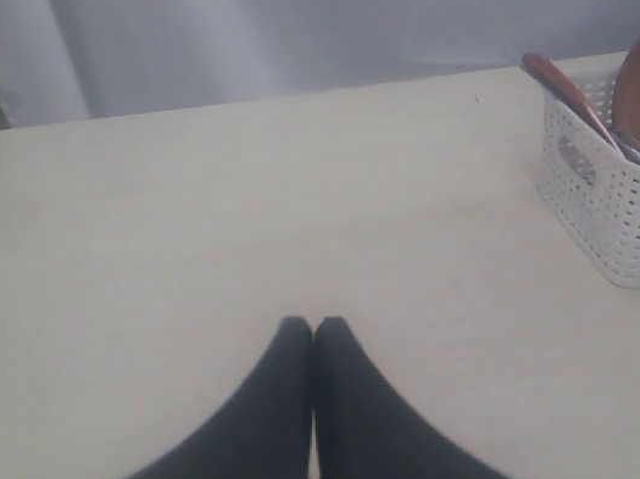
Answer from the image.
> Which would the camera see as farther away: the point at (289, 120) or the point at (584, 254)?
point at (289, 120)
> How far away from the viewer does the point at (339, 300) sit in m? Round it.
0.39
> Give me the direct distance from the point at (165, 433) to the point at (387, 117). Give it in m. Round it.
0.38
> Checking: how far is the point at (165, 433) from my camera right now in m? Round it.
0.32
